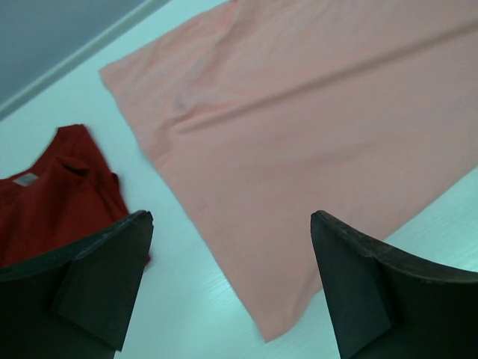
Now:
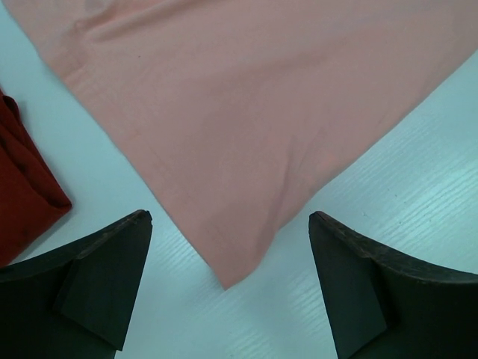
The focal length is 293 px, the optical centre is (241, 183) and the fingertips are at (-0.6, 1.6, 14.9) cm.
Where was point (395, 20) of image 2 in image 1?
[421, 126]
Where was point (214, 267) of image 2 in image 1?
[257, 321]
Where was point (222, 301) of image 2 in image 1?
[262, 352]
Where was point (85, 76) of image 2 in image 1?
[169, 160]
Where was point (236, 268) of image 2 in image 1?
[276, 325]
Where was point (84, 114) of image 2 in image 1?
[166, 188]
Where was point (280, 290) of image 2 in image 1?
[313, 349]
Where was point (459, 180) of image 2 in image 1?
out of view
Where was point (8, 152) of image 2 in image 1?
[111, 216]
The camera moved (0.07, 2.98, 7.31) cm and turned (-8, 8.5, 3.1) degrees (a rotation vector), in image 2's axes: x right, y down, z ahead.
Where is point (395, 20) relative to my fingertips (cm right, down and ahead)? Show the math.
In image 1: (421, 126)
Lens distortion: small
Corrected for the turn = (421, 126) rotated by (8, -8.5, -3.1) degrees = (367, 80)
Parallax in y = 80 - 20 = 60 px
Pixels from centre = 80 - 183 = -103 px
Depth = (focal length * move down - pixels from centre * move ahead) / parallax = (293 * 2.98 - (-103) * 7.31) / 60 = (873.14 - (-752.93)) / 60 = 1626.07 / 60 = 27.1 cm
Right of the camera ≈ 14.4 cm
Down from the camera ≈ -15.2 cm
From the fingertips = (right, down, depth) - fingertips = (14.4, -15.2, 27.1) - (-0.6, 1.6, 14.9) = (15.0, -16.8, 12.2) cm
Between the fingers? no
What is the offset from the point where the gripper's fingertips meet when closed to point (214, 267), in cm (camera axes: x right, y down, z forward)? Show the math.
In image 1: (257, 321)
Lens distortion: small
Corrected for the turn = (257, 321) rotated by (8, -8.5, -3.1) degrees = (220, 274)
Parallax in y = 274 - 267 = 7 px, too small to triangulate
Depth ≈ 25.8 cm
Right of the camera = (x - centre x) * depth / focal length = (214 - 241) * 25.8 / 293 = -2.4 cm
Down from the camera = (y - centre y) * depth / focal length = (267 - 183) * 25.8 / 293 = 7.4 cm
From the fingertips = (right, down, depth) - fingertips = (-2.4, 7.4, 25.8) - (-0.6, 1.6, 14.9) = (-1.8, 5.8, 10.9) cm
Between the fingers? no
